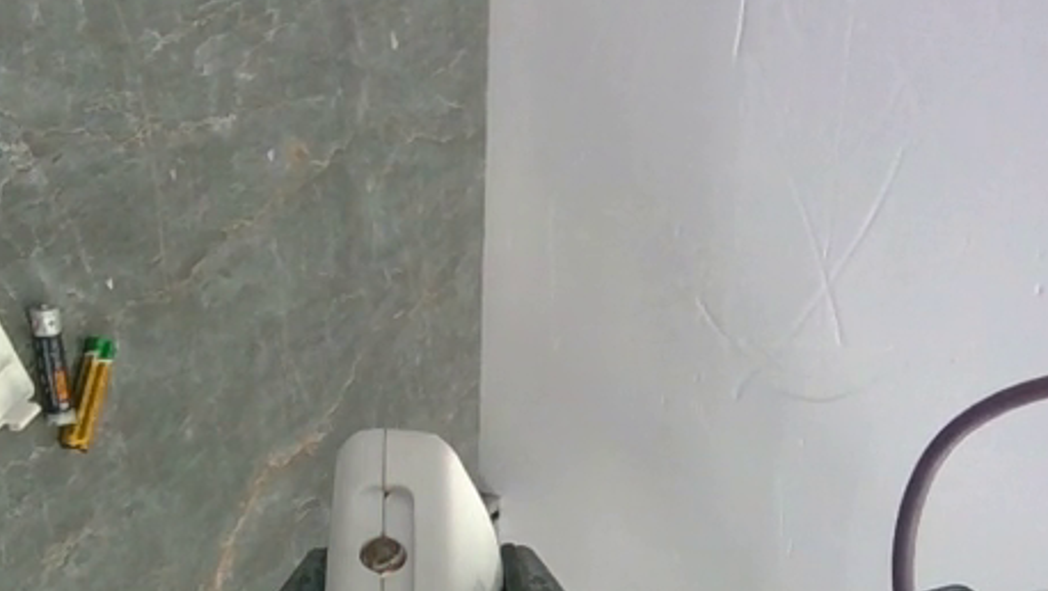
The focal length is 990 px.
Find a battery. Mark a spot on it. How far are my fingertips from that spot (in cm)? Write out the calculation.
Where the fingertips would meet: pixel (421, 567), depth ≈ 14.9 cm
Battery: pixel (44, 319), depth ≈ 34.1 cm
Ahead = object depth - fingertip depth = 34.1 - 14.9 = 19.2 cm
Right of the fingertips ≈ -13.3 cm
Down from the fingertips ≈ -6.1 cm
Straight-line distance = √(ahead² + right² + down²) = √(19.2² + (-13.3)² + (-6.1)²) = 24.1 cm
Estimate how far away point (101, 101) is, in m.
0.360
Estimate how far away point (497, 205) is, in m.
0.740
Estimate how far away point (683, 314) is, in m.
0.715
